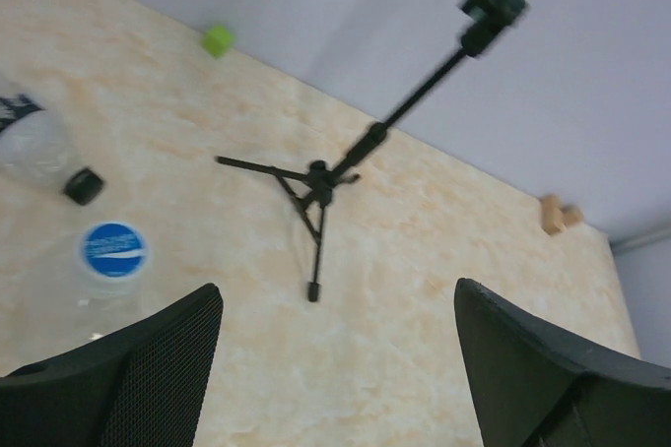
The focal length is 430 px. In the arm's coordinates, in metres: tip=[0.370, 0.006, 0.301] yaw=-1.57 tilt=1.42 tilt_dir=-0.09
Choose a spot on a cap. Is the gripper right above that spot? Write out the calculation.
Cap: at (84, 187)
Where the gripper would land: (166, 399)
Error right in the picture ≈ -0.106 m
Error up in the picture ≈ 0.152 m
Picture right, in the arm's axes = (cos(yaw), sin(yaw)) = (cos(-1.57), sin(-1.57)) = (0.001, -1.000)
Picture up, in the arm's axes = (-sin(yaw), cos(yaw)) = (1.000, 0.001)
Move = error right × picture right + error up × picture up = -0.106 × (0.001, -1.000) + 0.152 × (1.000, 0.001) = (0.152, 0.106) m
Goal = tip + move = (0.370, 0.006) + (0.152, 0.106) = (0.522, 0.112) m
Length of the move = √(0.152² + 0.106²) = 0.185 m
Lined up (within 0.02 m)? 0.185 ≥ 0.02, so no
